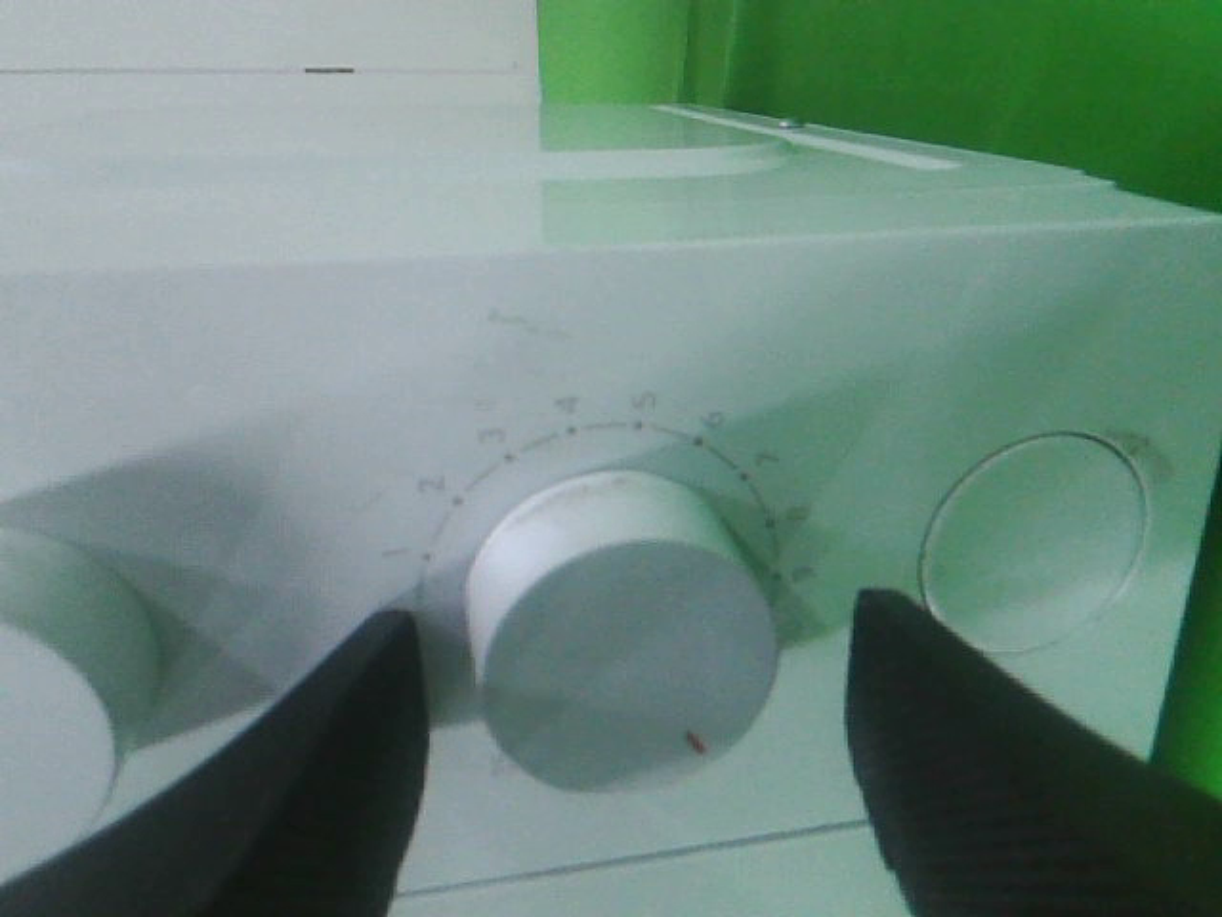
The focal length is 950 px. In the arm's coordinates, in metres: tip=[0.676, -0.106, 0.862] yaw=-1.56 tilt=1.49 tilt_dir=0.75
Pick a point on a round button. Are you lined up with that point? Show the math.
Round button: pixel (1037, 541)
Where the gripper would land if lowered vertically: (612, 672)
Error right in the image ≈ 0.003 m
Error up in the image ≈ 0.019 m
Image right, in the arm's axes = (cos(yaw), sin(yaw)) = (cos(-1.56), sin(-1.56)) = (0.011, -1.000)
Image up, in the arm's axes = (-sin(yaw), cos(yaw)) = (1.000, 0.011)
Move = error right × image right + error up × image up = 0.003 × (0.011, -1.000) + 0.019 × (1.000, 0.011) = (0.019, -0.003) m
New position = tip + move = (0.676, -0.106) + (0.019, -0.003) = (0.695, -0.109) m
Distance to move = √(0.019² + (-0.003)²) = 0.019 m
Lined up (within 0.02 m)? 0.019 < 0.02, so yes
